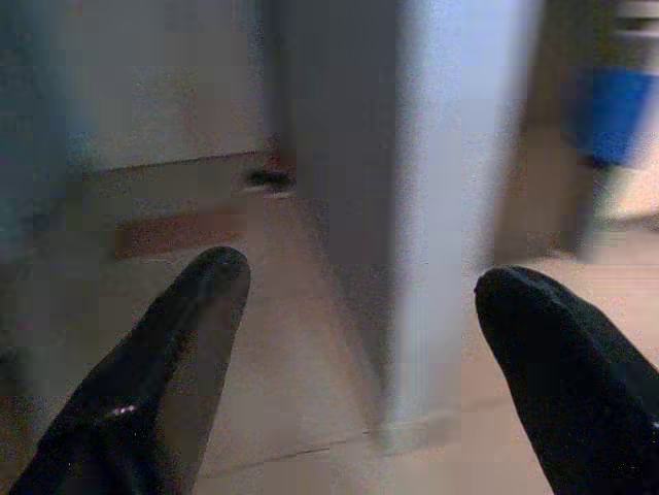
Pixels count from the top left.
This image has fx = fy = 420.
**Could you estimate how far the point at 616,33 is from the camera?**
98.8 cm.

**How far back from the lens is the point at 426,454?**
83.4 cm.

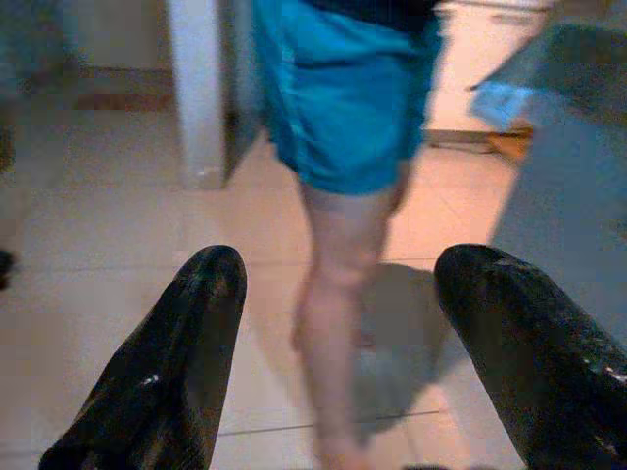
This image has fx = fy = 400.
**Could you estimate how far the point at 507,262 is from the camera?**
8.2 cm.

**How far back from the lens is the point at 446,258?**
10.8 cm.

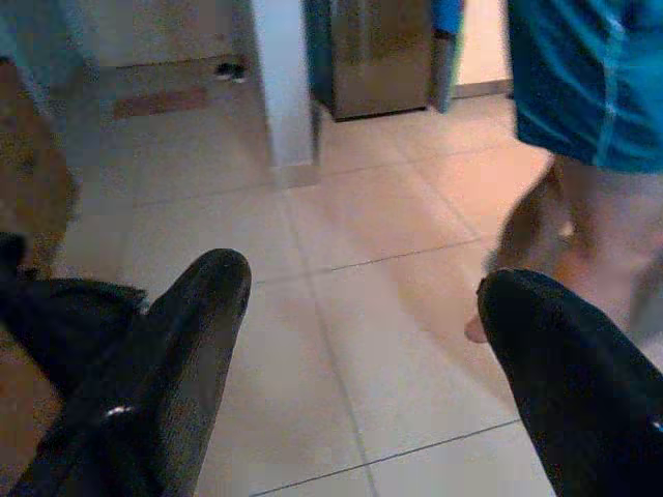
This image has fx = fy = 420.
**Could you estimate how far the point at 627,117 is from the camera?**
45.6 cm.

**How far back from the lens is the point at 583,261?**
59.8 cm.

